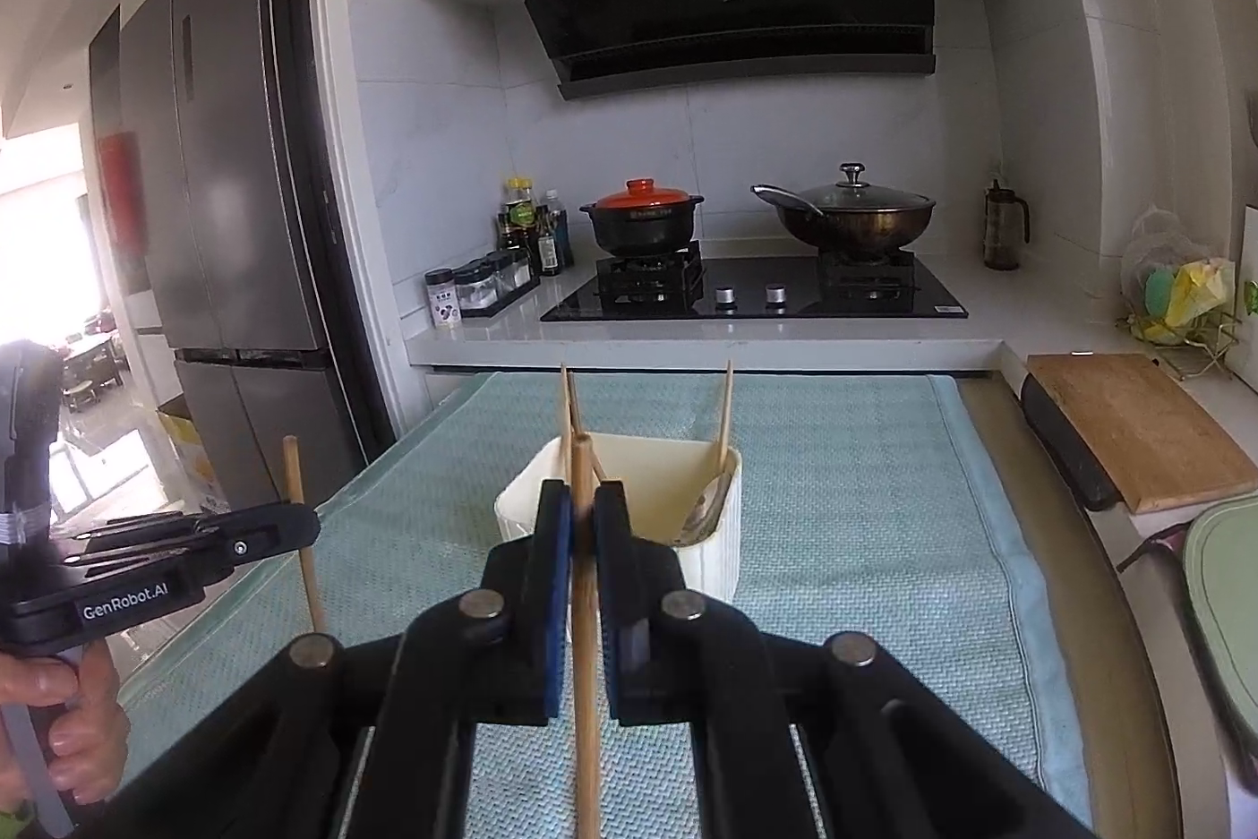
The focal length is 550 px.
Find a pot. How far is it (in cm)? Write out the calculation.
Location: (639, 220)
Endpoints: (593, 225), (694, 209)
Apparent size = √((694 - 593)² + (225 - 209)²) = 102 px
Real size ≈ 20.2 cm
Distance from the camera = focal length · real size / apparent size = 550 · 20.2 / 102 = 108.9 cm
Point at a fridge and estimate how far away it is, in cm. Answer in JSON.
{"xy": [226, 261], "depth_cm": 108.4}
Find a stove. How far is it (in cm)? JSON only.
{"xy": [679, 285], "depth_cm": 104.2}
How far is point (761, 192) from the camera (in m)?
0.711
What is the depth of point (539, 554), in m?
0.090
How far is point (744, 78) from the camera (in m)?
1.137
